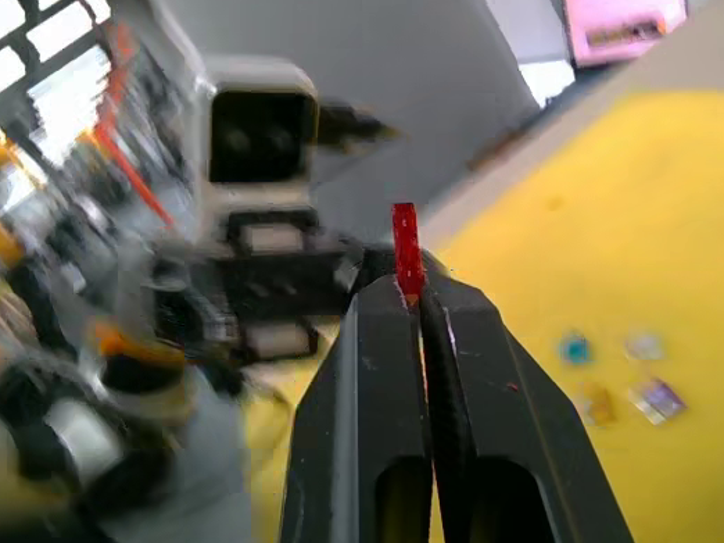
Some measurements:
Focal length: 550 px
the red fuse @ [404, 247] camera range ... 9.3 cm
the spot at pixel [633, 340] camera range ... 31.2 cm
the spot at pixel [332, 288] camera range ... 20.3 cm
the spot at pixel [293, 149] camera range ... 21.2 cm
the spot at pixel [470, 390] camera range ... 6.5 cm
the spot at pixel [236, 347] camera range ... 19.3 cm
